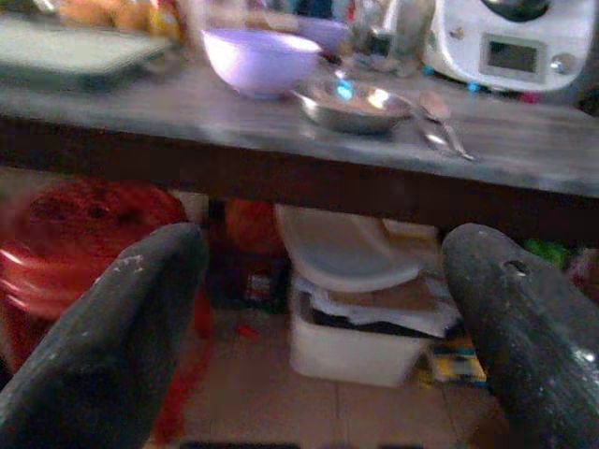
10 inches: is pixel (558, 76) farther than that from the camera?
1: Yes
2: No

1: Yes

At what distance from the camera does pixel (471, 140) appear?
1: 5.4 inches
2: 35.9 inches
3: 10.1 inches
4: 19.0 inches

4: 19.0 inches

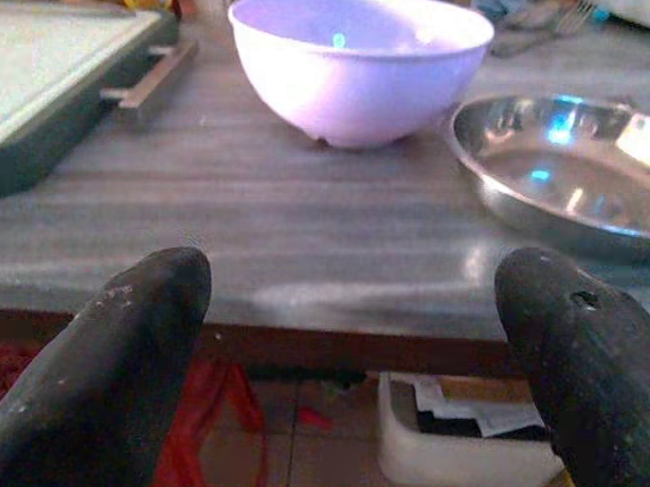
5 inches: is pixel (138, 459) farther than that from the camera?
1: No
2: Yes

1: No

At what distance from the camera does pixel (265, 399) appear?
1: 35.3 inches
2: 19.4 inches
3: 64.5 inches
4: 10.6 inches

1: 35.3 inches

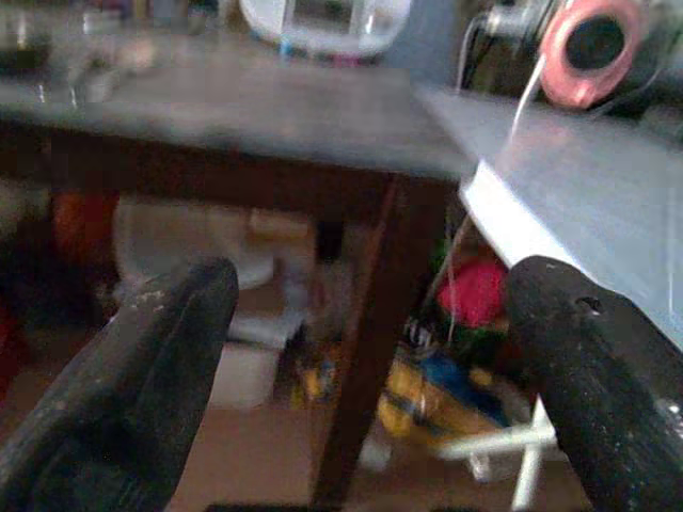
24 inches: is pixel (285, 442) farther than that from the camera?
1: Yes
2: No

1: Yes

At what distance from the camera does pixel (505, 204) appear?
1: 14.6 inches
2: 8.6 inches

1: 14.6 inches

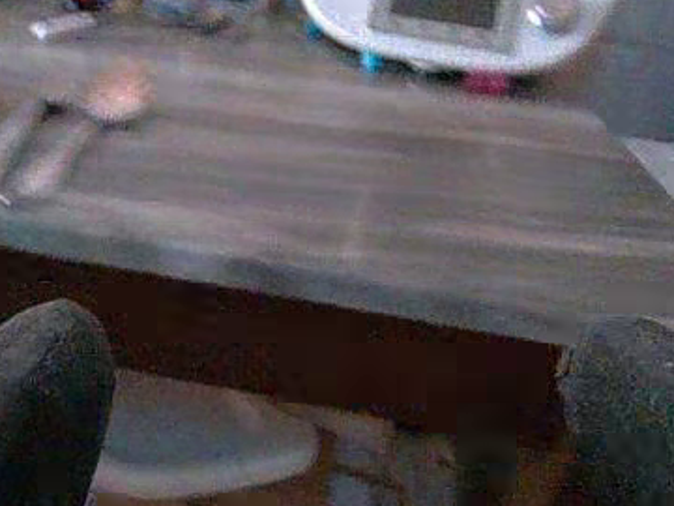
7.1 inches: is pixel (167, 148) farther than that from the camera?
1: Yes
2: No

1: Yes

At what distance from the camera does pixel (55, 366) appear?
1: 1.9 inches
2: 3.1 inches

2: 3.1 inches

